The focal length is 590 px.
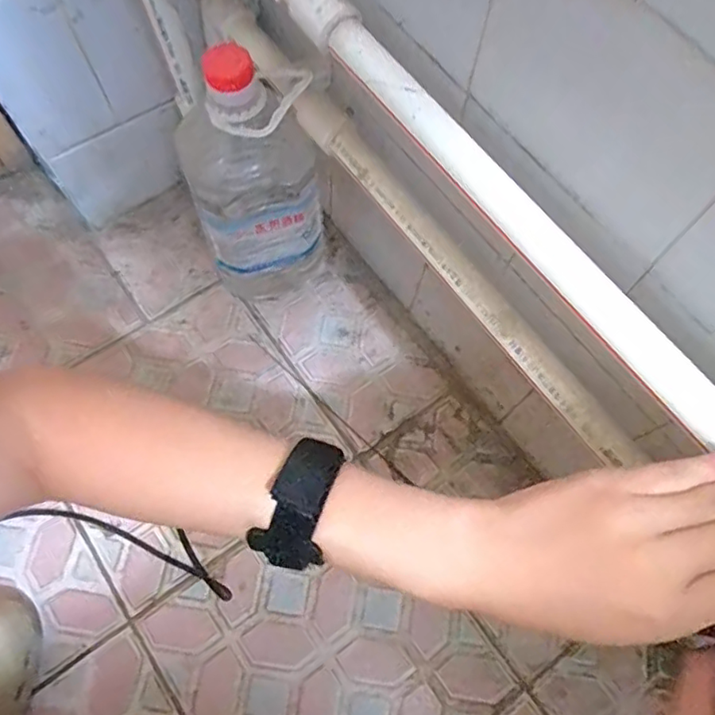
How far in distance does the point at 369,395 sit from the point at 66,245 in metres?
0.380

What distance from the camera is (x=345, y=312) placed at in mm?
645

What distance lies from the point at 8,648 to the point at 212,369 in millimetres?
294

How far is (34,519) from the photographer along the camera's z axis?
554 mm

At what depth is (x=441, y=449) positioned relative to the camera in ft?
1.962

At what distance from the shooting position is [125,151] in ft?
2.042

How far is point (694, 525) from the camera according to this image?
0.812 feet

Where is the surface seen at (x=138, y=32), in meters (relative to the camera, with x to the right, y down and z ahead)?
(-0.198, -0.294, 0.533)

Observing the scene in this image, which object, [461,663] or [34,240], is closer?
[461,663]

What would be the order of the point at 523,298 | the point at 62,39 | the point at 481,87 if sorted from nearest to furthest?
the point at 481,87 < the point at 523,298 < the point at 62,39

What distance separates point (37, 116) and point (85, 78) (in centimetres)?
5.6

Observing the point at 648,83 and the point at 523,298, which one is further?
the point at 523,298

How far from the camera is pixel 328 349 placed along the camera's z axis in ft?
2.061

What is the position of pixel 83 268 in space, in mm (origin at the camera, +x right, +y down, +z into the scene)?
(-307, -100, 661)

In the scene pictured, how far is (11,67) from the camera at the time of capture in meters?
0.497

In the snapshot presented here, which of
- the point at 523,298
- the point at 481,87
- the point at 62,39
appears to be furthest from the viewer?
the point at 62,39

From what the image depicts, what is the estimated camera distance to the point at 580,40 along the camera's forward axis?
11.80 inches

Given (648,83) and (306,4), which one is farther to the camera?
(306,4)

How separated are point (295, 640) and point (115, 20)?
0.570 meters

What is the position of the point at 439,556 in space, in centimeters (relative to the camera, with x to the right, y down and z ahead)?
(3.7, 9.0, 26.5)

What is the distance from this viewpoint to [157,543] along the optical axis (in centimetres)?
55.5

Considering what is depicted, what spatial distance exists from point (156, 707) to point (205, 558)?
0.408 ft

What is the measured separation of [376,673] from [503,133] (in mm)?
451
